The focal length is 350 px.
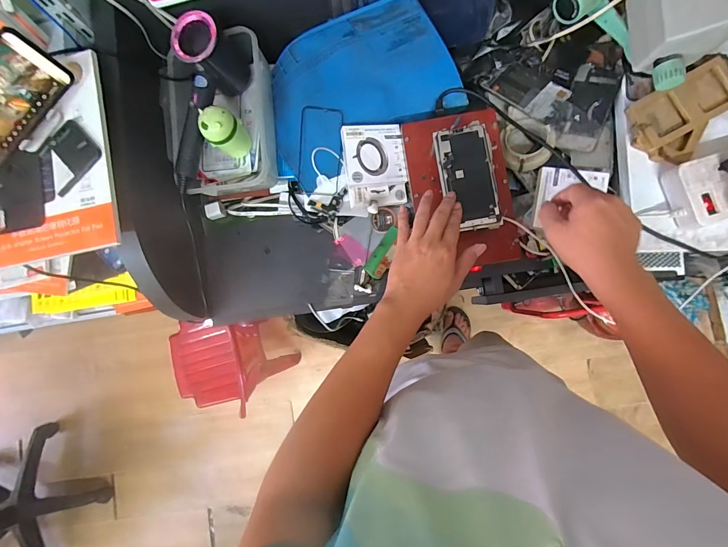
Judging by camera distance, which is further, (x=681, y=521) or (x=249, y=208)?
(x=249, y=208)

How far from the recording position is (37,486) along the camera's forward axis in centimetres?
135.0

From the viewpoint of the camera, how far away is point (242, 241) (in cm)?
68.0

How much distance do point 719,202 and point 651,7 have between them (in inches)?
11.42

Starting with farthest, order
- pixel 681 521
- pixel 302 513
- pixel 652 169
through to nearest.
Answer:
1. pixel 652 169
2. pixel 302 513
3. pixel 681 521

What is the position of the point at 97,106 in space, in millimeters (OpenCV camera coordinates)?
(-354, -222, 462)

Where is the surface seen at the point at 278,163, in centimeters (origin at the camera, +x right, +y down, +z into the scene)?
(-15.2, -19.5, 61.5)

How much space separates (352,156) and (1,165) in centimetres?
47.5

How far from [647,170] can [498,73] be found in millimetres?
299

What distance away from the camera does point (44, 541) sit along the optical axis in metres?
1.377

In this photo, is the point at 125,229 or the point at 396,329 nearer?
the point at 396,329

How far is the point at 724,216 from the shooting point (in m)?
0.504

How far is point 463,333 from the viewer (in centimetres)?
134.7

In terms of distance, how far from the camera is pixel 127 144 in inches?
20.46

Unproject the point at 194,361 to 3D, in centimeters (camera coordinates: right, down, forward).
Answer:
(-56.4, 29.3, 115.3)

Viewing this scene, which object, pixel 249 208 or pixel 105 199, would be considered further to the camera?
pixel 249 208

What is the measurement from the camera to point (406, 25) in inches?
20.33

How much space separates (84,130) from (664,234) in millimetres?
856

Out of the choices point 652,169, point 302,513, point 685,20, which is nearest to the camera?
point 302,513

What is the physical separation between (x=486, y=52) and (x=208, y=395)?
1218mm

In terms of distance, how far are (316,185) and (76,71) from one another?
1.163ft

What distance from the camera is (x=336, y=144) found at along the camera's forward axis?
0.626 meters

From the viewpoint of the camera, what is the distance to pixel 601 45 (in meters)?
0.606
